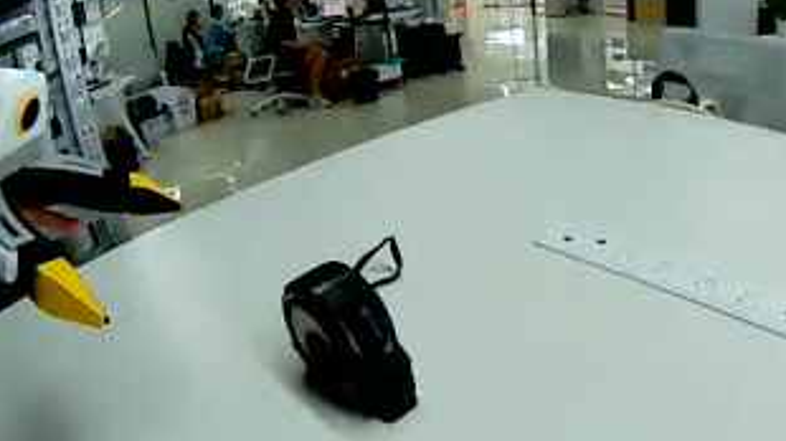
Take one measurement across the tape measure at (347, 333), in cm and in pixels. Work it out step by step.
True span ≈ 9.9 cm
Edges: (339, 262), (356, 411)
Span in the image = √((356 - 339)² + (411 - 262)²) = 150 px
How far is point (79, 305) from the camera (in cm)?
23.2
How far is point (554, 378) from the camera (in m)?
0.358
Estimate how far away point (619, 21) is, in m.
5.192
